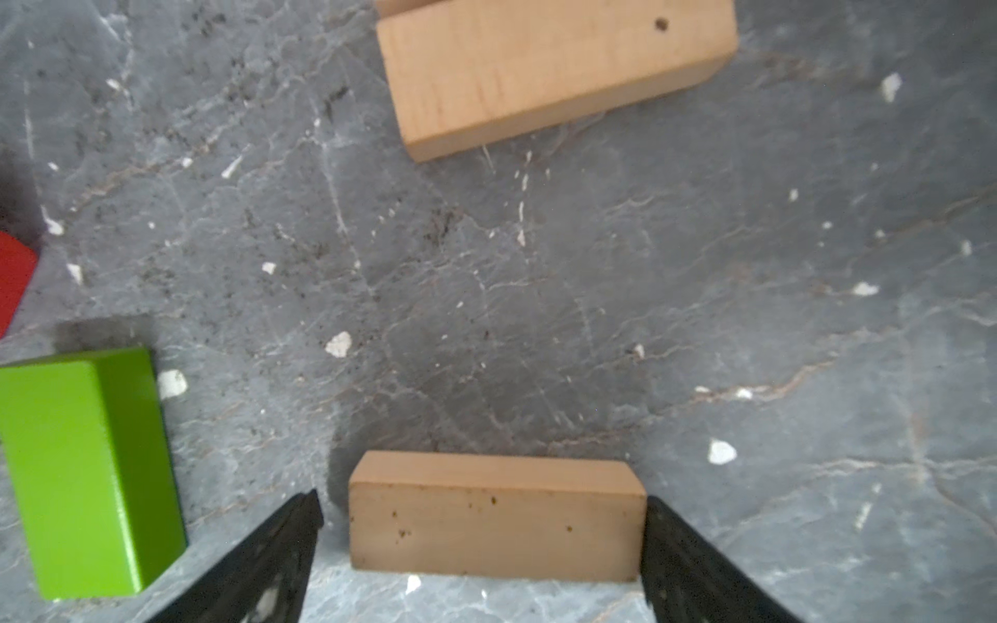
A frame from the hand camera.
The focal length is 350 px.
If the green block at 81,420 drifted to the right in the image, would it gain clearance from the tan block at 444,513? No
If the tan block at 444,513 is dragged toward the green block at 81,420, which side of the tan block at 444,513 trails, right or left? Right
